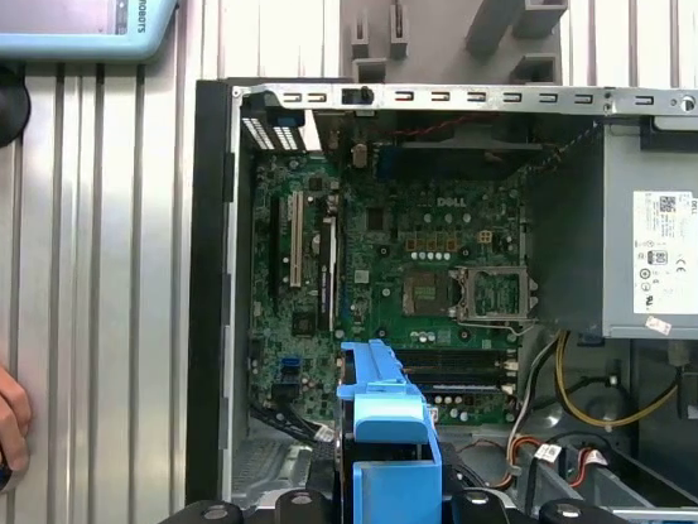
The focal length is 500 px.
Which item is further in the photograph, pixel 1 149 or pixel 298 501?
pixel 1 149

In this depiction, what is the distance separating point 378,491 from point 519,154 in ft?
0.896

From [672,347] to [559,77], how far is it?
0.264 meters

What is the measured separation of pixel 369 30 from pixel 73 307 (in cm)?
39.0

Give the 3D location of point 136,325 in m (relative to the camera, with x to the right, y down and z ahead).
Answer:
(-0.205, 0.061, 0.480)

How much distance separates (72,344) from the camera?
481 mm

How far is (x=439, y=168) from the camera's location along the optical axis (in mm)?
383

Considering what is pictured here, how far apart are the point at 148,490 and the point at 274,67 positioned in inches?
16.77

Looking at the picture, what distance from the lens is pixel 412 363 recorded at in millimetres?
450

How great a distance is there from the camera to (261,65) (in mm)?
490

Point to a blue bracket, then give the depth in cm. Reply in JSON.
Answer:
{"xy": [396, 501], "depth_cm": 11.7}

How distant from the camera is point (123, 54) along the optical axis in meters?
0.462

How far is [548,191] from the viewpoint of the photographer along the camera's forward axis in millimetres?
413

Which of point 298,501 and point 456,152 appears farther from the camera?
point 456,152

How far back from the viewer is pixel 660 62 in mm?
485

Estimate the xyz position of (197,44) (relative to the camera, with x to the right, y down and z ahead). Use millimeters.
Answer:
(-149, -213, 493)

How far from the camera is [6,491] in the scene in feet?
1.538

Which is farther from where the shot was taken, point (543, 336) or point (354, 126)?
point (543, 336)
